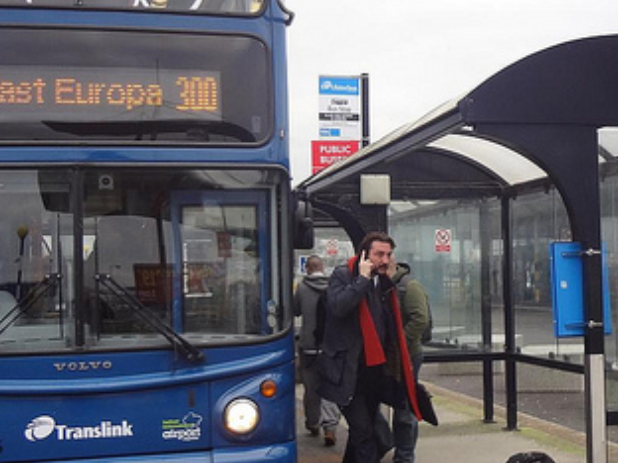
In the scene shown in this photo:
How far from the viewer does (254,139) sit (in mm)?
6742

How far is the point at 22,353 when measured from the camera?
6.43 meters

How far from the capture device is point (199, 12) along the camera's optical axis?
263 inches

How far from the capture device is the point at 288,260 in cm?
688

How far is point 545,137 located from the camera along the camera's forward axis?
5.90 meters

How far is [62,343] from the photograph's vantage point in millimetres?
6489

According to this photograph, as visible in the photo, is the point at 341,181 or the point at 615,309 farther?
the point at 341,181

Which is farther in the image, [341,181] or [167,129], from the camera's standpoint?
[341,181]

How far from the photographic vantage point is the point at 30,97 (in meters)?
6.54

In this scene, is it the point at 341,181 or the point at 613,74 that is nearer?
the point at 613,74

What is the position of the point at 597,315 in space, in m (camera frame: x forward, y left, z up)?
(5.79, -1.56, -0.46)

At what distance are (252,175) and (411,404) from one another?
1.94 meters

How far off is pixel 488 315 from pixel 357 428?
4133 mm

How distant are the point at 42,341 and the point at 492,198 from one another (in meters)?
5.78

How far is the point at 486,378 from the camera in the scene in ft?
36.2

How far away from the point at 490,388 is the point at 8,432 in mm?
5852

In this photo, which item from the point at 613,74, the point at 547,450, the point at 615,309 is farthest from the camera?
the point at 547,450

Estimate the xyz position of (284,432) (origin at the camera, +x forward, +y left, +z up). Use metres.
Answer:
(6.70, 0.15, -1.23)

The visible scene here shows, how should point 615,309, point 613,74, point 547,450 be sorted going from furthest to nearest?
1. point 547,450
2. point 615,309
3. point 613,74

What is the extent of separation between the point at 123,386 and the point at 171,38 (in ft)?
6.90

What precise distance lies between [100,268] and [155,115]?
98cm

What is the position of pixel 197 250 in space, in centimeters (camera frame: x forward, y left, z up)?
(668, 68, -11)

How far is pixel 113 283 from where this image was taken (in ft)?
21.5
